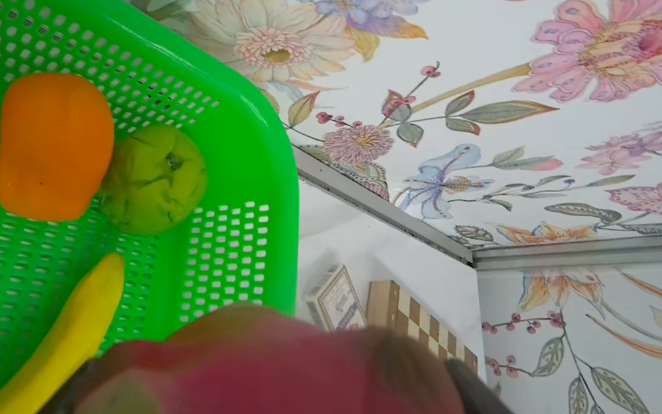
Query: Camera distance of the surface at (75, 310), in millimeters? A rough figure will do. Leave out the unit.
Result: 229
Query: Which is closer to where the photo was taken from, the surface at (343, 167) or the surface at (225, 100)?
Result: surface at (225, 100)
Query: i need the depth for the surface at (270, 57)
(Unit: millimeters) A rough figure will do. Leave out the unit.
Result: 350
Query: camera to the surface at (39, 294) longer than camera to the surface at (28, 150)? Return a boolean.
Result: True
Query: Please tell me the depth of the surface at (422, 275) as seen from the camera. (Unit: millimeters) A rough figure will do. Leave out the unit.
Result: 649
Query: The surface at (75, 310) is how far from the surface at (270, 57), in millimeters? A rough figure will do. Leave out the unit.
Result: 232
Query: The surface at (225, 100) and the surface at (39, 294): distance, in millimeters? A rough figure will do. Leave out the unit.
Result: 156
